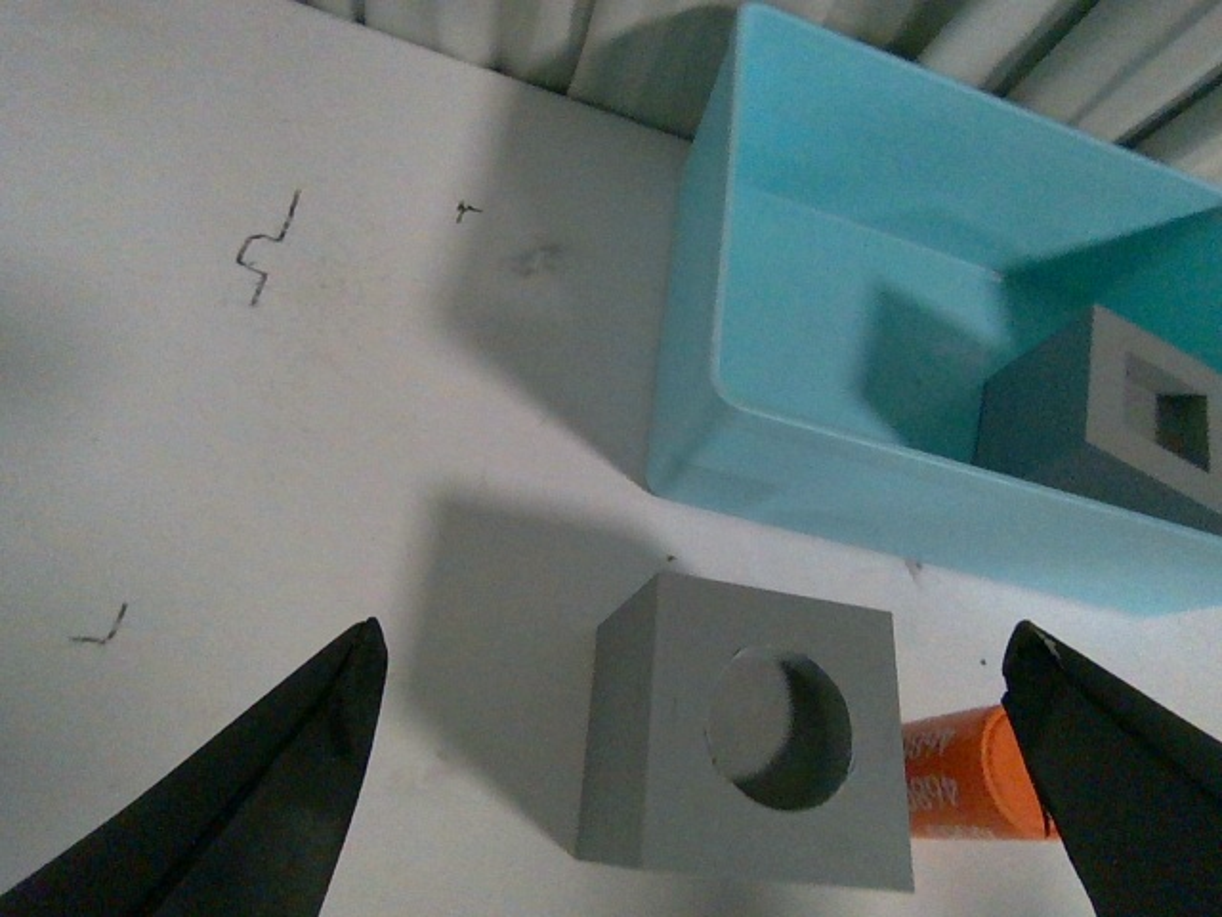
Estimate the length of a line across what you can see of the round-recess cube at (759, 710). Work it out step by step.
Real size ≈ 8.7 cm
Edge pixels: (743, 877), (771, 593)
Size in the image = √((771 - 743)² + (877 - 593)²) = 285 px
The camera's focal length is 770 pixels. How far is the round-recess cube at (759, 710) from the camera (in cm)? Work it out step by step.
Depth = focal length · real size / size in the image = 770 · 8.7 / 285 = 23.5 cm
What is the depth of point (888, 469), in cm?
28.2
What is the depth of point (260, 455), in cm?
31.8
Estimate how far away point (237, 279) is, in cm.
34.8
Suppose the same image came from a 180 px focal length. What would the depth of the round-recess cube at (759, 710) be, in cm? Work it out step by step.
Depth = focal length · real size / size in the image = 180 · 8.7 / 285 = 5.5 cm
